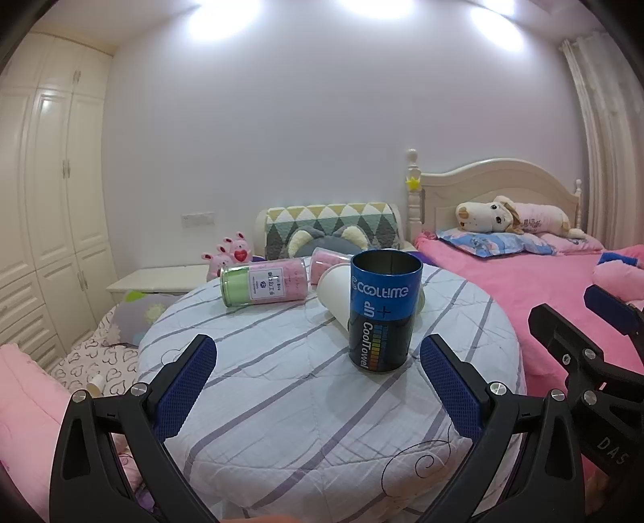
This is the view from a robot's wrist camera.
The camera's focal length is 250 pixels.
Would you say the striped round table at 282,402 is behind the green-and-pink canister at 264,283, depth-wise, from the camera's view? No.
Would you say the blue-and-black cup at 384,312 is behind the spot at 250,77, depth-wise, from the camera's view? No.
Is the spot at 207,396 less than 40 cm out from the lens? Yes.
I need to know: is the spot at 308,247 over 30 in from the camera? Yes.
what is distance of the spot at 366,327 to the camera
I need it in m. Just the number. 0.210
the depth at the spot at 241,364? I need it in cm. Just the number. 24.2
